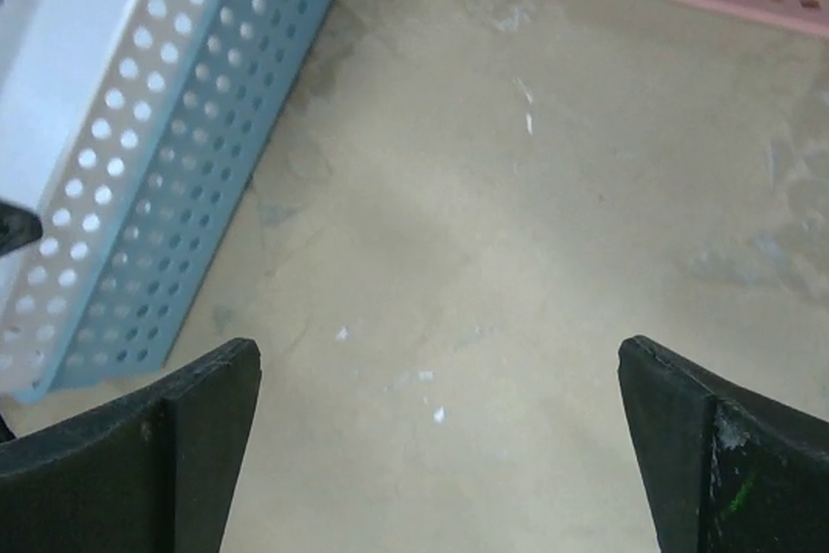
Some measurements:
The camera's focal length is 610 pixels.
The remaining forward travel before the fingers are even with the white basket seen at (x=76, y=8) is 12.0 inches.
Relative to the jaws, the side-to-side position of the white basket seen at (x=76, y=8) is 9.4 inches left.
